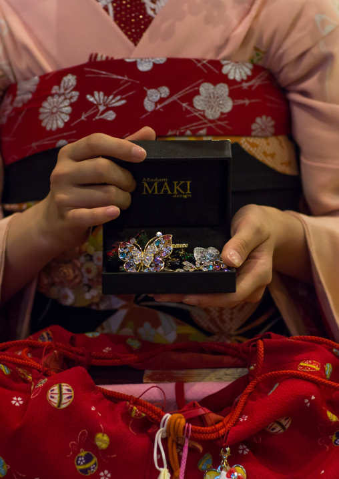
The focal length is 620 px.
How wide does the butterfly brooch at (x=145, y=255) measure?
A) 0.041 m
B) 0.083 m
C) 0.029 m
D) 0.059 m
A
